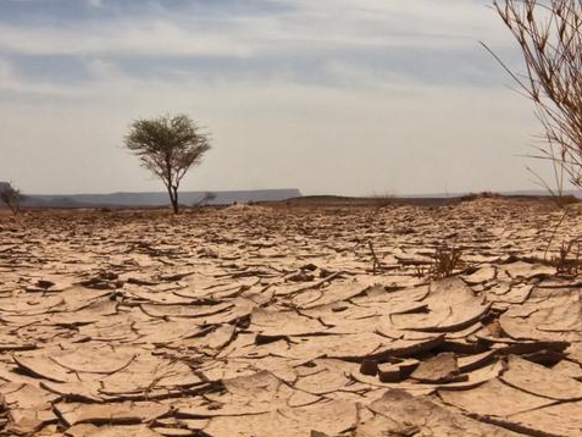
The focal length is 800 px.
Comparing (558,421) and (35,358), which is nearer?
(558,421)

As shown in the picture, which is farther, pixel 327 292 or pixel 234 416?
pixel 327 292

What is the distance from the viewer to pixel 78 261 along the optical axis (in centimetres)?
610

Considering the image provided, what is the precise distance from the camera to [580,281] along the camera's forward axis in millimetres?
3534

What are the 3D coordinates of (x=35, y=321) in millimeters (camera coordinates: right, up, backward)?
(-1266, -513, -3839)

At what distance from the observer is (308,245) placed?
675 cm

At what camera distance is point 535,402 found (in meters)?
2.38

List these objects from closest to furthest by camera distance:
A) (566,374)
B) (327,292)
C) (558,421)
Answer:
(558,421) < (566,374) < (327,292)

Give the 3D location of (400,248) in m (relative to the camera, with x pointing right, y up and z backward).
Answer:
(0.81, -0.23, -6.06)

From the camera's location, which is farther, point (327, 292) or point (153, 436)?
point (327, 292)

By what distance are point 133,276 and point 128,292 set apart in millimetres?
599

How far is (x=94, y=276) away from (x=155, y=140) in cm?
1757

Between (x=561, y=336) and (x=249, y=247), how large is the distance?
4164 mm

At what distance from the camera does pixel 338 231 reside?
8.69 meters

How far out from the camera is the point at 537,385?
2.51m

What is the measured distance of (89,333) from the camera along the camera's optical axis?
11.7ft

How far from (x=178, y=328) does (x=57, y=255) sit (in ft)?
11.2

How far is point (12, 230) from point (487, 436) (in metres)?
9.60

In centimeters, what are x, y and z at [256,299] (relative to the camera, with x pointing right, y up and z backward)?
(-18, -42, -406)

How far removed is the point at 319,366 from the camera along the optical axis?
286 cm

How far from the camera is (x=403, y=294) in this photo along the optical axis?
3.73m

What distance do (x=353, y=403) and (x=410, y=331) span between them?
741 millimetres

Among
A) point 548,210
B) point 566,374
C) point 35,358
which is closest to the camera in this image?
point 566,374
